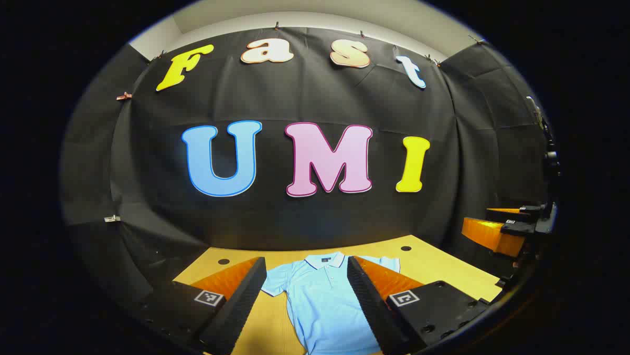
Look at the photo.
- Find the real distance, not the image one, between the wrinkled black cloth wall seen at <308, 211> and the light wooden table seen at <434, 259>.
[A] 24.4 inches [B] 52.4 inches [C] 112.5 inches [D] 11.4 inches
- A
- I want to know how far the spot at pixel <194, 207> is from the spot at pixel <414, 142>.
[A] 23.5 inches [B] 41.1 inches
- B
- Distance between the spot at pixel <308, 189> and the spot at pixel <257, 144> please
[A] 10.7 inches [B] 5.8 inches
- A
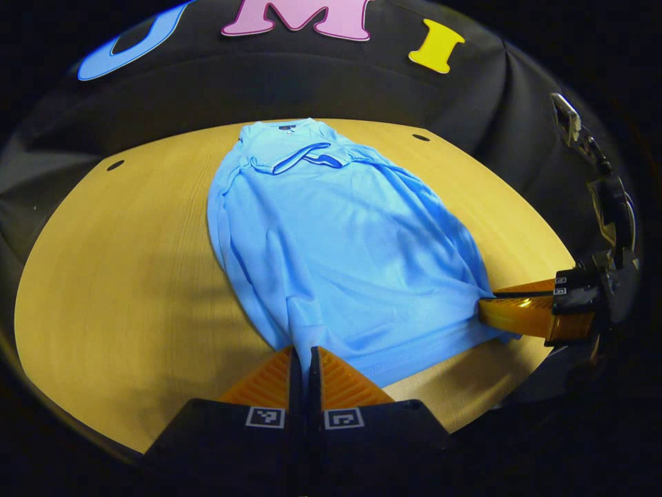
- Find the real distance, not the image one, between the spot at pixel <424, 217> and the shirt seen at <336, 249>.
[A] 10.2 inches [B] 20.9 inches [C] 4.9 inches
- C
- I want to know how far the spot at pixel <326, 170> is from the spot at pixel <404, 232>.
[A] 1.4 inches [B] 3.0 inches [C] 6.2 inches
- C
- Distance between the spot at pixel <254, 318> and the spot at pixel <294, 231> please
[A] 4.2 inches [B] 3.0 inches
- A
